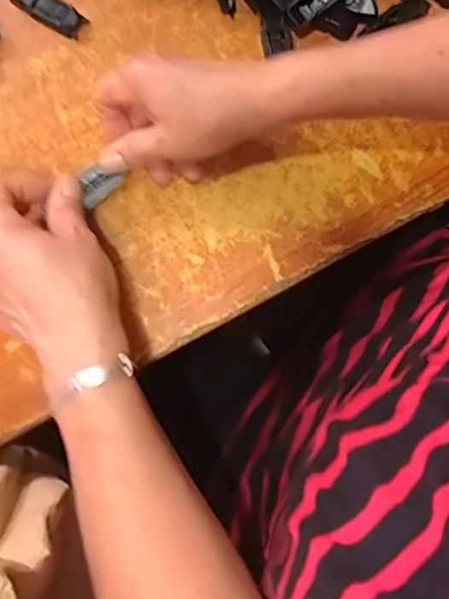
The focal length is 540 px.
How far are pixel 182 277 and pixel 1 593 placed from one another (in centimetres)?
20.7

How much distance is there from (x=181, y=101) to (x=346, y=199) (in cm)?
14.5

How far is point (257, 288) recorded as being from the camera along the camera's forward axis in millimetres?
386

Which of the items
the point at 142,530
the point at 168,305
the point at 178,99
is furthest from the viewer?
the point at 168,305

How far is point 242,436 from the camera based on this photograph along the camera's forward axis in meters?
0.461

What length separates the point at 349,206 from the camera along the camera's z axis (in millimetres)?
388

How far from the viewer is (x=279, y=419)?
43.4 cm

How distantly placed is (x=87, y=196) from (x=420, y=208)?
0.239 metres

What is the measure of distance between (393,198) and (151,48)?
22.1cm

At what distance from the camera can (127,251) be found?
39.1cm

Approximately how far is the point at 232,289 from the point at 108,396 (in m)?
0.125

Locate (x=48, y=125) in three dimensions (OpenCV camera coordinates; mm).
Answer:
(-136, -135, 402)

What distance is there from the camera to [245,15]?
407mm

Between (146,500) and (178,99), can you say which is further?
(178,99)

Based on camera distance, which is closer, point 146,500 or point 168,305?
point 146,500

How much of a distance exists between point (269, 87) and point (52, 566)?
28.4 centimetres

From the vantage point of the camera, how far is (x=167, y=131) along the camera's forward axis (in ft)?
1.060

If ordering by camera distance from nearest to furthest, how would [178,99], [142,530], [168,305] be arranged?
[142,530]
[178,99]
[168,305]

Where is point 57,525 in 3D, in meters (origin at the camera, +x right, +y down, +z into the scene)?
(-0.096, 0.125, 0.339)

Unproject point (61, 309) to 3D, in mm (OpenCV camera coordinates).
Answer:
(-90, 3, 306)

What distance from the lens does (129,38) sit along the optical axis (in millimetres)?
406

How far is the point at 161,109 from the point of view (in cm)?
31.8

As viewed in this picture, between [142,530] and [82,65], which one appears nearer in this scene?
[142,530]
